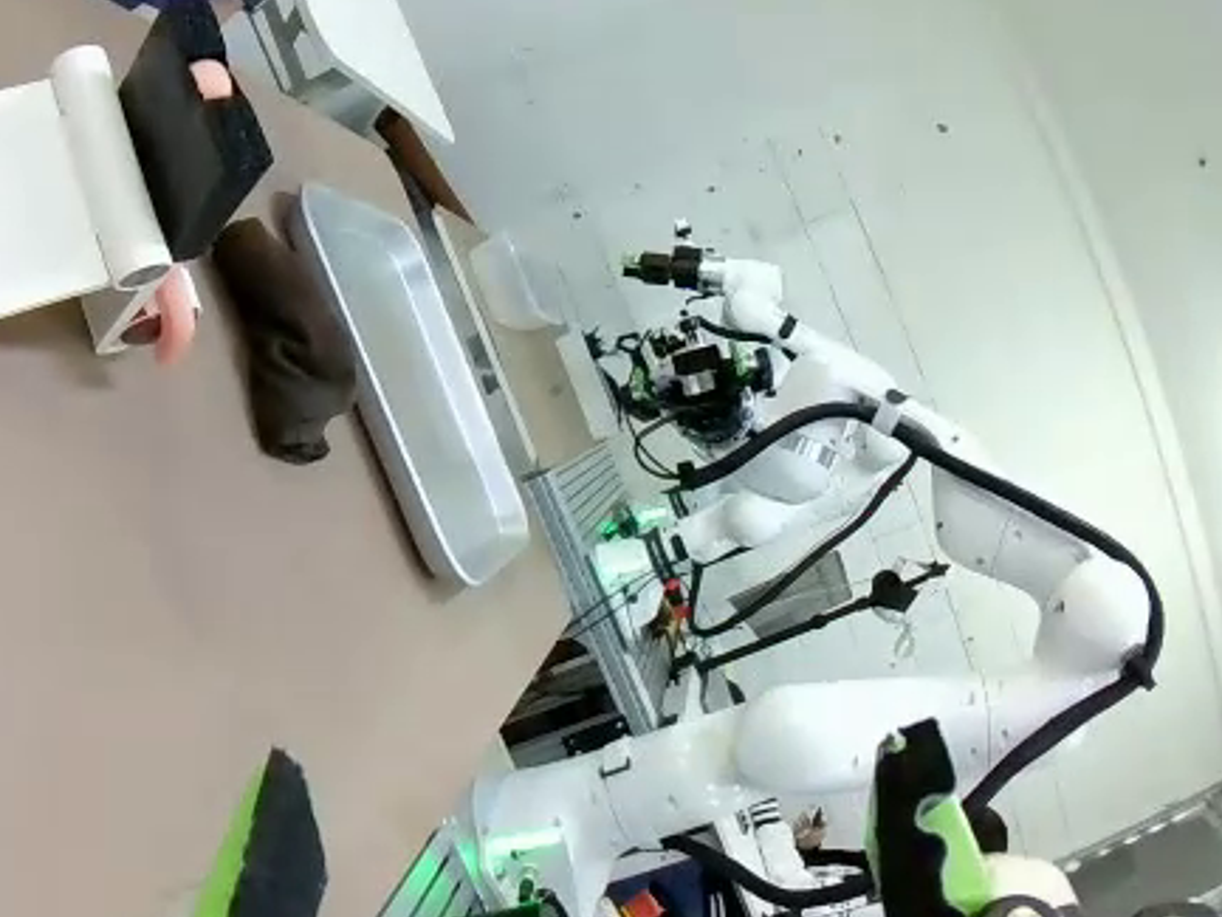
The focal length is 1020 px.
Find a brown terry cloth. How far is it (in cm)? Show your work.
Position in the image: (300, 362)
Opposite edges: (261, 224), (321, 459)
Size in pixels = √((321 - 261)² + (459 - 224)²) = 243 px
Actual size ≈ 16.5 cm
Depth = focal length · actual size / size in pixels = 1020 · 16.5 / 243 = 69.3 cm
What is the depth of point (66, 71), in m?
0.399
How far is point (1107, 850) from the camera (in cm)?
354.3
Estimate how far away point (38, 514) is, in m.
0.412
